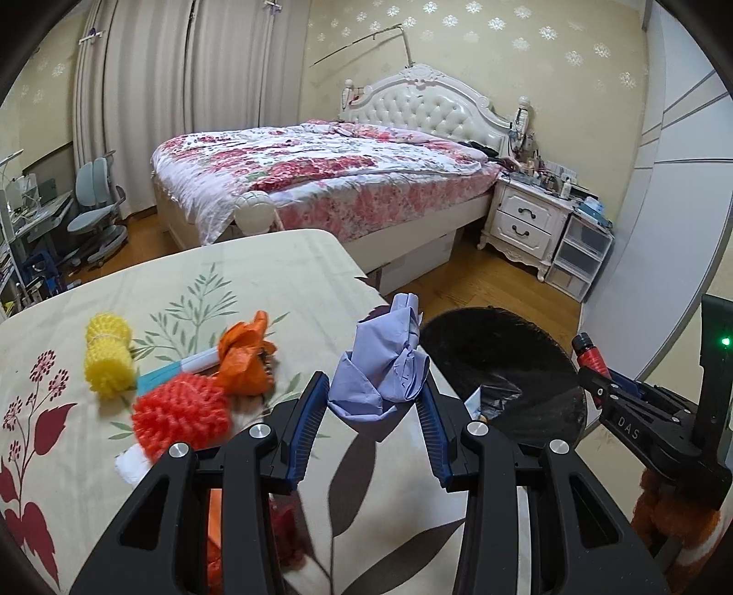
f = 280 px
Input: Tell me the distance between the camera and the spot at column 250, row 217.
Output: 1.7 feet
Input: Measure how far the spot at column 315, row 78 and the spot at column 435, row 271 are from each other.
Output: 9.2 feet
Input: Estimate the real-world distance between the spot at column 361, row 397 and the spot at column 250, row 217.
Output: 1.8 feet
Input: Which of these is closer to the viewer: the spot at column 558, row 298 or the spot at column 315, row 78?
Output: the spot at column 558, row 298
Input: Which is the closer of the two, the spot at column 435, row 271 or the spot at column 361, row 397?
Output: the spot at column 361, row 397
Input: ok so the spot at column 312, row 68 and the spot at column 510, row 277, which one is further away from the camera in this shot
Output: the spot at column 312, row 68
